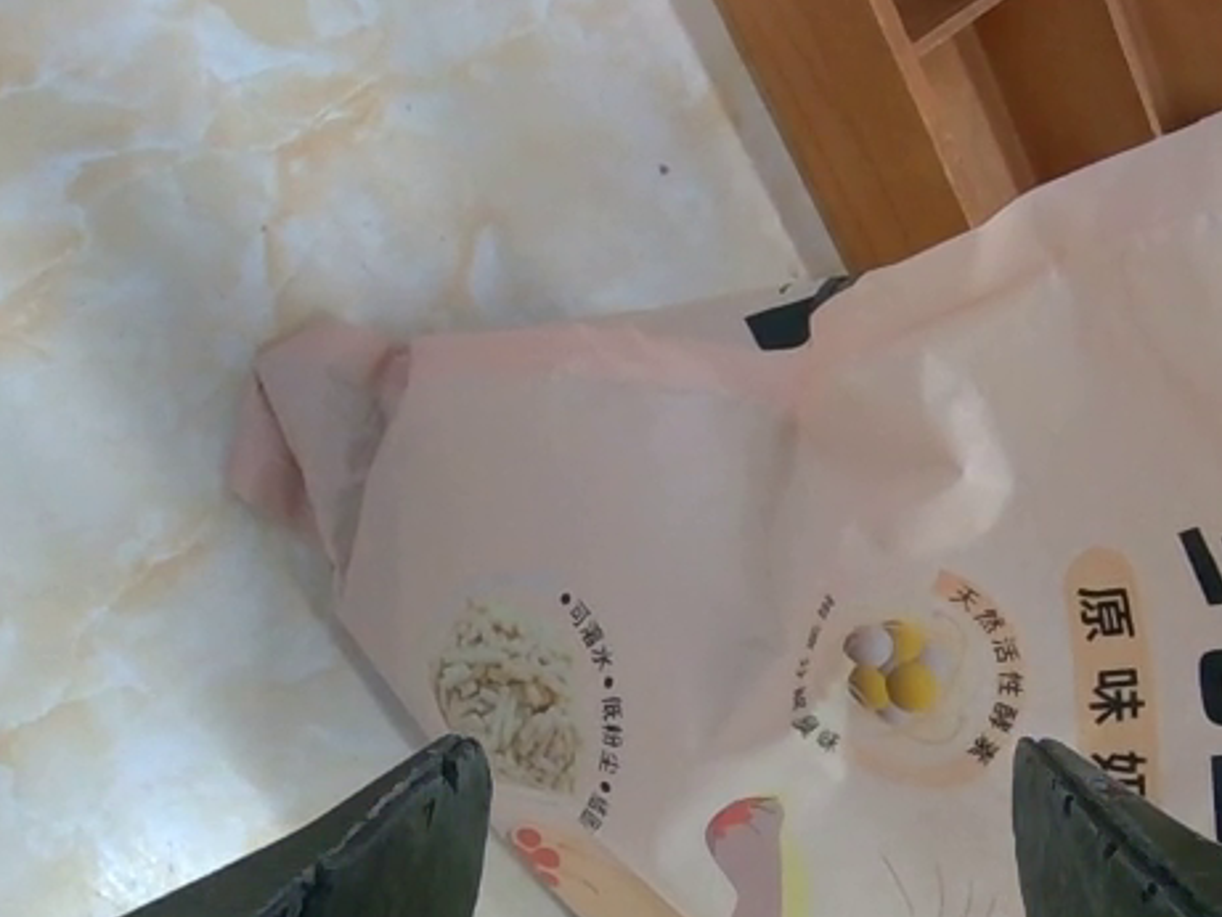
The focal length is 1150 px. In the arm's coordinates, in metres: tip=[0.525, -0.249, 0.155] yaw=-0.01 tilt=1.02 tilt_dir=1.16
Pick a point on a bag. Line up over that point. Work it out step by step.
Bag: pixel (1196, 571)
Where the gripper would land: (541, 737)
Gap right in the picture ≈ 0.055 m
Gap up in the picture ≈ 0.027 m
Picture right, in the arm's axes = (cos(yaw), sin(yaw)) = (cos(-0.01), sin(-0.01)) = (1.000, -0.010)
Picture up, in the arm's axes = (-sin(yaw), cos(yaw)) = (0.010, 1.000)
Move = gap right · picture right + gap up · picture up = 0.055 · (1.000, -0.010) + 0.027 · (0.010, 1.000) = (0.055, 0.026) m
New position = tip + move = (0.525, -0.249) + (0.055, 0.026) = (0.580, -0.223) m
Distance to move = √(0.055² + 0.026²) = 0.061 m
Lined up to begin with (within 0.02 m)? 0.061 ≥ 0.02, so no
